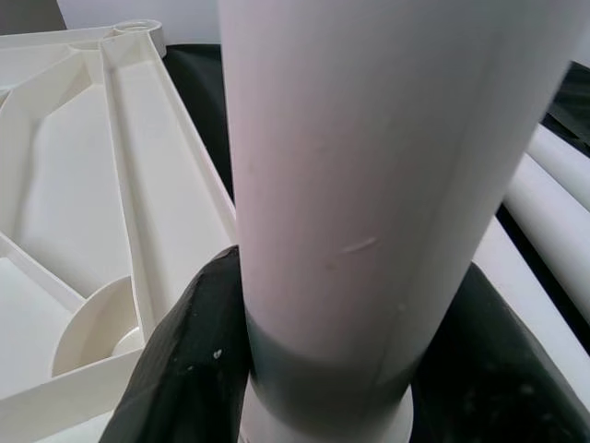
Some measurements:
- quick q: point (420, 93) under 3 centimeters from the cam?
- no
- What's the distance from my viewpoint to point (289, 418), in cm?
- 7.0 centimeters
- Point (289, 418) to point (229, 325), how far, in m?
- 0.025 meters
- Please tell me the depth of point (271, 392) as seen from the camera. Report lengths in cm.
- 6.8 centimeters
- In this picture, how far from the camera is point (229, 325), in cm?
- 6.0 centimeters
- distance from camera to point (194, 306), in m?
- 0.062 meters
